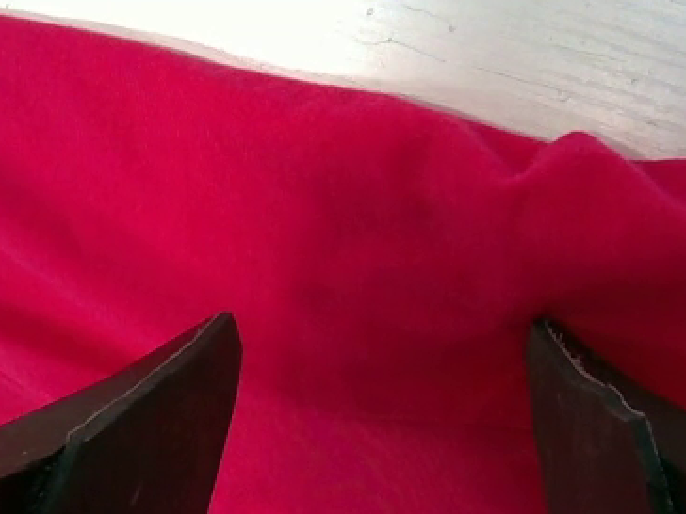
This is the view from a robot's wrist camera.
measured depth of point (x=313, y=354): 165 mm
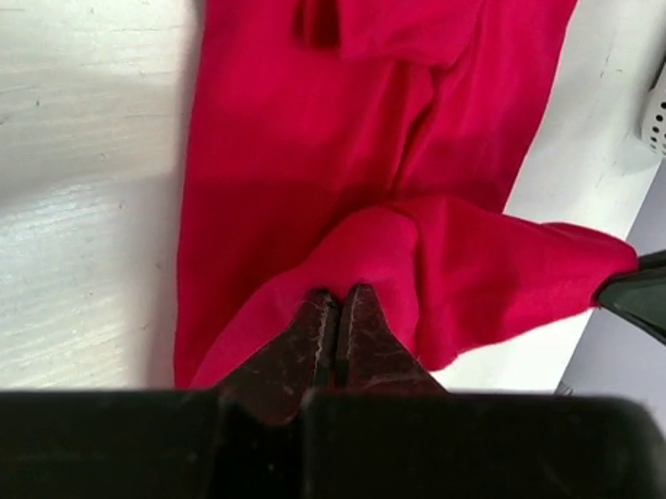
measured depth of point (x=445, y=89): 217 mm
